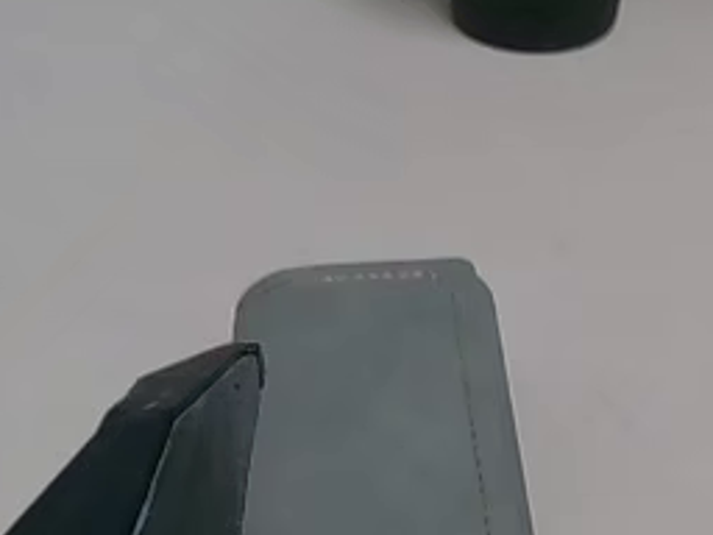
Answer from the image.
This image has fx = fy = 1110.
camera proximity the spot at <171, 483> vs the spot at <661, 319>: spot at <171, 483>
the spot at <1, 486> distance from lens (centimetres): 24
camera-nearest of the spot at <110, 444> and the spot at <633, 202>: spot at <110, 444>
